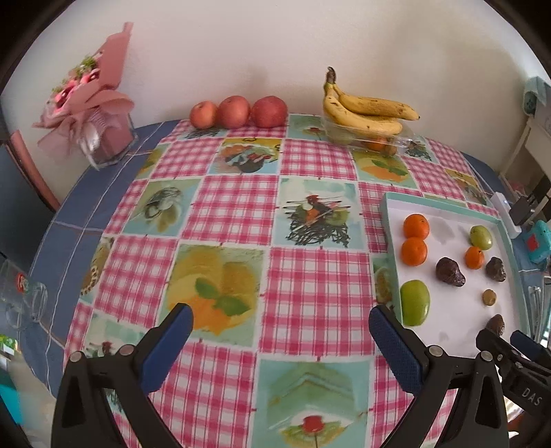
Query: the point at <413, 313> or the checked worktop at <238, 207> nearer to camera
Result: The point at <413, 313>
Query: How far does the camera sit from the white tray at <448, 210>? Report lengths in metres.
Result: About 0.244 metres
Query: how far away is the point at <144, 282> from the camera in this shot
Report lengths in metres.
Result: About 0.214 metres
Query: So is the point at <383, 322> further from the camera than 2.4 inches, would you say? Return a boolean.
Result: True
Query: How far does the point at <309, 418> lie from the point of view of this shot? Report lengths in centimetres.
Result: About 14.1 centimetres
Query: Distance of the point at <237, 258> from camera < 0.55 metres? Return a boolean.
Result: True
